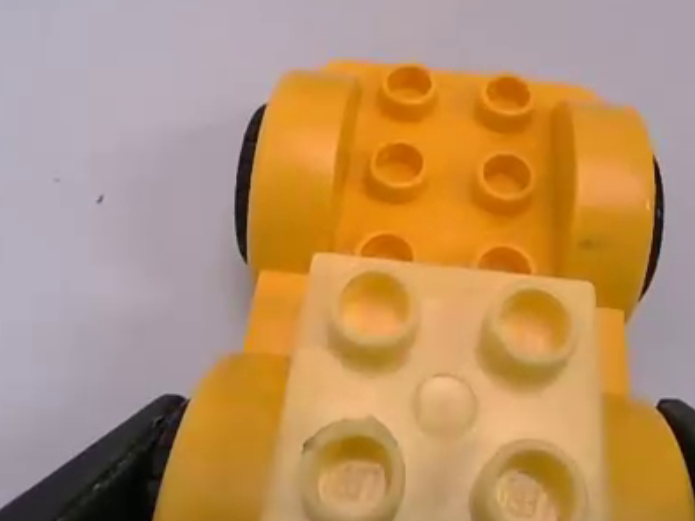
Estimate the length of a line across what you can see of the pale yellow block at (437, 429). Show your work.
Actual size ≈ 3.2 cm
Edge pixels: (279, 429), (602, 429)
Size in pixels = 602 - 279 = 323 px
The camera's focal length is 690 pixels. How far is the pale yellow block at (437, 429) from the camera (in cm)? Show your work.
Depth = focal length · actual size / size in pixels = 690 · 3.2 / 323 = 6.8 cm
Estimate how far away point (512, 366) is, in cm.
7.0
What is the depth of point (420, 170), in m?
0.10
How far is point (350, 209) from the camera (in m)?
0.10
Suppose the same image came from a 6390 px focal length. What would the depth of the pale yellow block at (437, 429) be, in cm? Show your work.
Depth = focal length · actual size / size in pixels = 6390 · 3.2 / 323 = 63.3 cm
